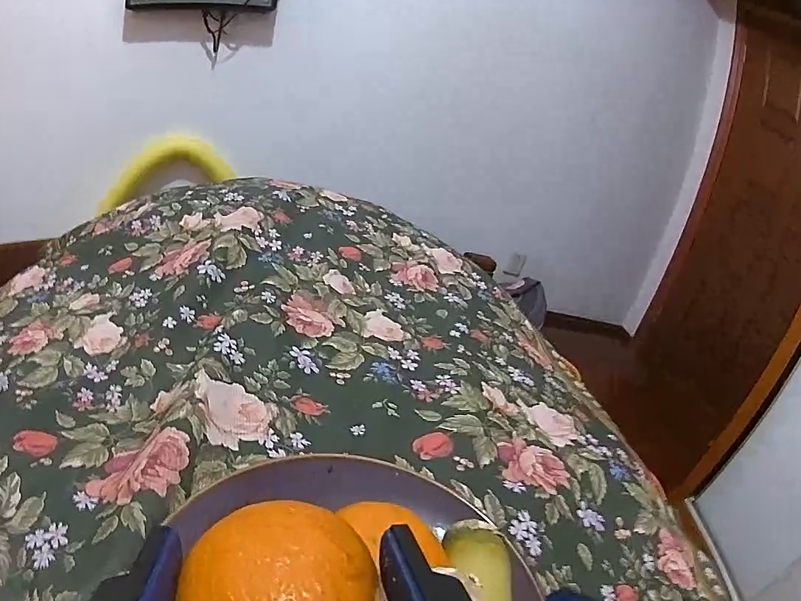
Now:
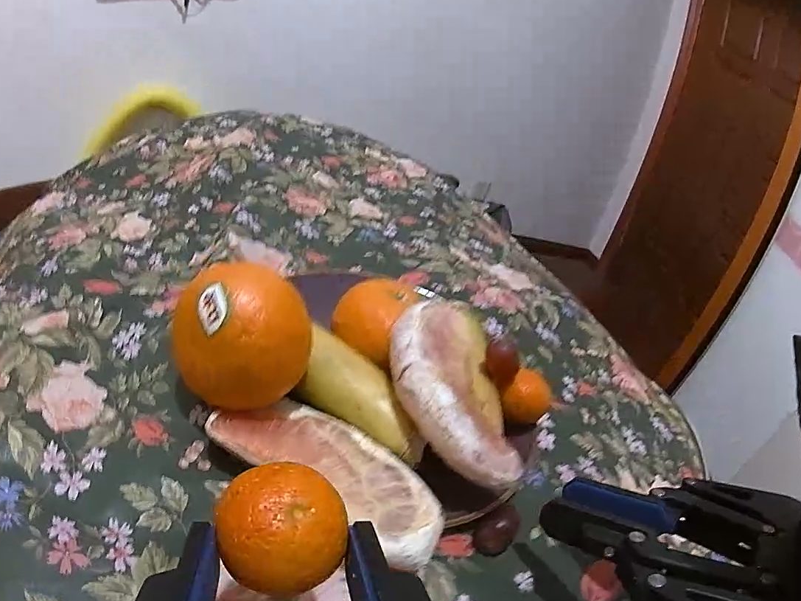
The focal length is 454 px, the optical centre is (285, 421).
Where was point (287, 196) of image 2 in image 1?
[287, 307]
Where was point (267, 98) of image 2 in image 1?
[297, 157]
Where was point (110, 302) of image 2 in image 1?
[34, 480]
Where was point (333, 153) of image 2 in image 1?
[354, 240]
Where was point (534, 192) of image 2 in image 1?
[569, 267]
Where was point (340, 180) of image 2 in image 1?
[358, 280]
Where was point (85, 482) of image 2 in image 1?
out of view
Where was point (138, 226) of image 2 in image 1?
[107, 336]
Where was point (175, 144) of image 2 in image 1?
[171, 221]
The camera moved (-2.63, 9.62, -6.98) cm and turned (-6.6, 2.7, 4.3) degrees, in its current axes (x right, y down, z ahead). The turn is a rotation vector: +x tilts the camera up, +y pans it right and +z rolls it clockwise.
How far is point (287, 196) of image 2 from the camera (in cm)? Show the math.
Match in image 1: (287, 307)
Lens distortion: too large to triangulate
Estimated depth ≈ 44.2 cm
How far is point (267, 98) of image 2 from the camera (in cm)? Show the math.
Match in image 1: (297, 157)
Lens distortion: too large to triangulate
Estimated depth ≈ 117.6 cm
